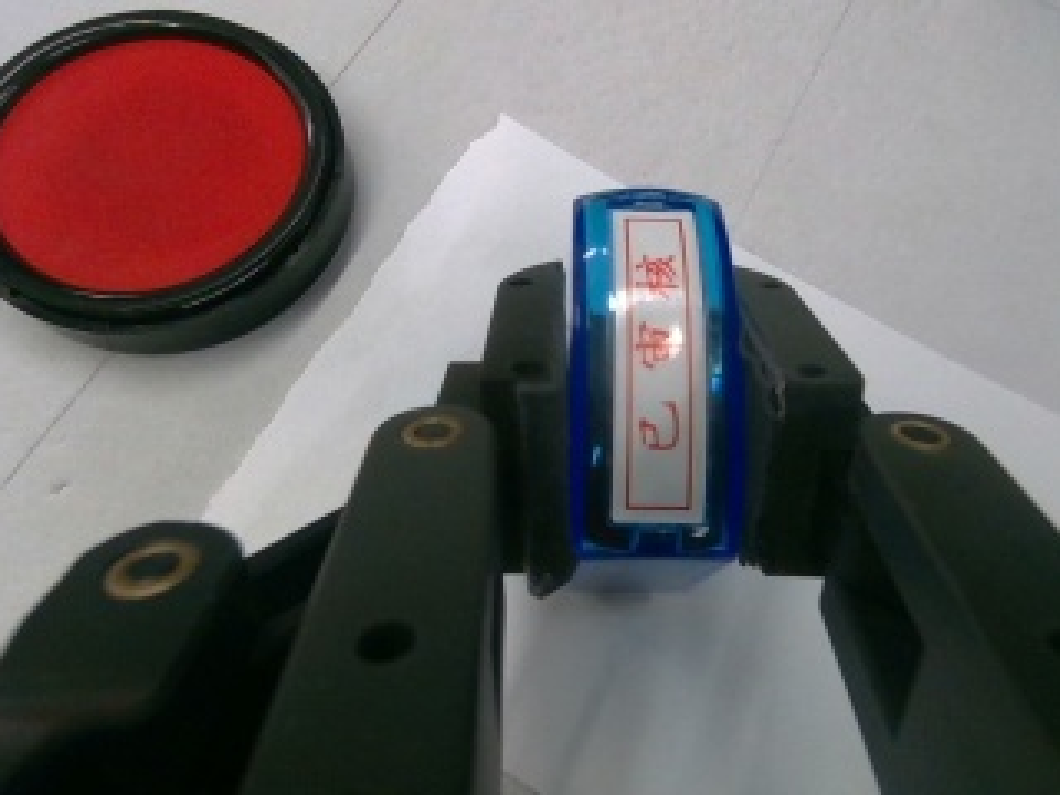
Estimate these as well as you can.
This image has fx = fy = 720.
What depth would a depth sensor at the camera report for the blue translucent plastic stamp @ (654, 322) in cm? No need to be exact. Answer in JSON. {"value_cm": 8}
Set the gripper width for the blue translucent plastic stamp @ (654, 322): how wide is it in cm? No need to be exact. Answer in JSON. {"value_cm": 2}
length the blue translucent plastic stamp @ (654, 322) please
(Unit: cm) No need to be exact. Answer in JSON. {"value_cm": 4}
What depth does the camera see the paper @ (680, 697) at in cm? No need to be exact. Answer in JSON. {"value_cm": 12}
